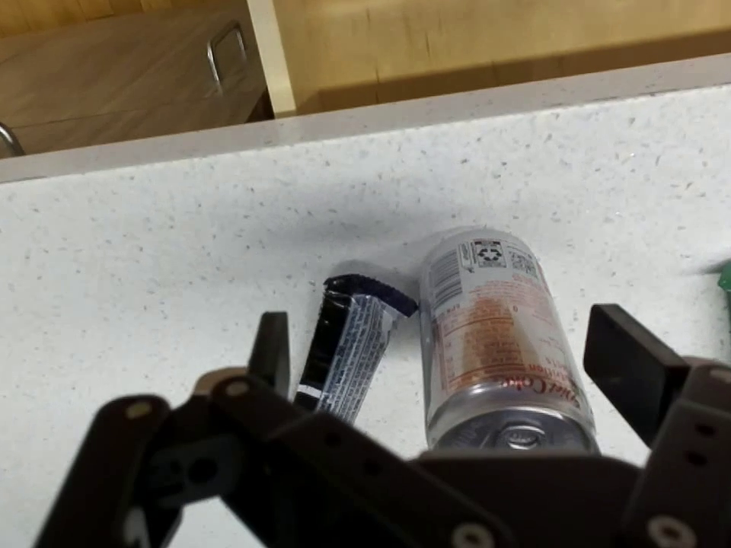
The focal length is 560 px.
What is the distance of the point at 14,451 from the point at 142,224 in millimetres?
226

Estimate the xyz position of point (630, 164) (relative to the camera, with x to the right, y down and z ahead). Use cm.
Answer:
(11.0, -4.6, 24.0)

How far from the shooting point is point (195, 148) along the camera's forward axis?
0.252 metres

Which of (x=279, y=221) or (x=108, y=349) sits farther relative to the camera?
(x=108, y=349)

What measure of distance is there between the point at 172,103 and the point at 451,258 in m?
0.308

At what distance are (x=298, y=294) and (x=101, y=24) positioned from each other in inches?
33.75

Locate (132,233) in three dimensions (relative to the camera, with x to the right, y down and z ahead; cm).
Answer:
(-11.3, -2.0, 26.5)

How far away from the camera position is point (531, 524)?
3.33 inches

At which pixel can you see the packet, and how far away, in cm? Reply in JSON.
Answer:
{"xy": [349, 348], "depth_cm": 27.7}

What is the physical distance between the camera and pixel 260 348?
0.436ft

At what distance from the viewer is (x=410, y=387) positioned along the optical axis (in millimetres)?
321

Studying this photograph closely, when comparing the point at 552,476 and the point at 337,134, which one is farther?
the point at 337,134

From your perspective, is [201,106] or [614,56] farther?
[201,106]

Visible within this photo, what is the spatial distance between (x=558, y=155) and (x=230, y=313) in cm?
17.6

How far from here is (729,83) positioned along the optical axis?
0.223 m

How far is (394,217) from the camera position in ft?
0.842

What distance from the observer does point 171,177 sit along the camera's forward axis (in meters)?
0.247

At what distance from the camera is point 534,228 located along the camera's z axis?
0.259 metres
